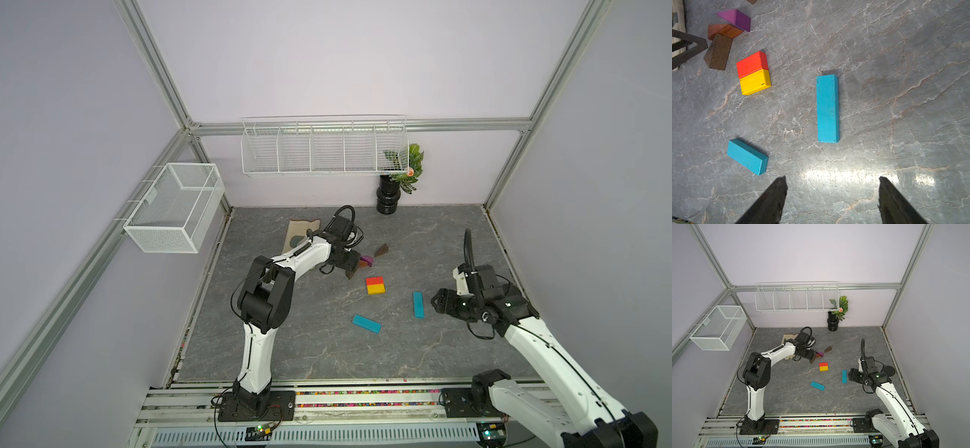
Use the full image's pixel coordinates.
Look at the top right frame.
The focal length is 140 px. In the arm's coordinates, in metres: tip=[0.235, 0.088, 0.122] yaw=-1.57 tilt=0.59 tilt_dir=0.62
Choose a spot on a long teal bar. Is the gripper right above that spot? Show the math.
Long teal bar: pixel (828, 108)
Going straight down, the gripper lands at: (858, 146)
Offset right in the picture ≈ -0.041 m
Offset up in the picture ≈ 0.050 m
Picture right, in the arm's axes = (cos(yaw), sin(yaw)) = (cos(-1.57), sin(-1.57)) = (0.001, -1.000)
Picture up, in the arm's axes = (-sin(yaw), cos(yaw)) = (1.000, 0.001)
Move = offset right × picture right + offset up × picture up = -0.041 × (0.001, -1.000) + 0.050 × (1.000, 0.001) = (0.050, 0.041) m
Target = tip + move = (0.235, 0.088) + (0.050, 0.041) = (0.285, 0.129) m
Distance to move = √(0.050² + 0.041²) = 0.065 m
Lined up (within 0.02 m)? 0.065 ≥ 0.02, so no
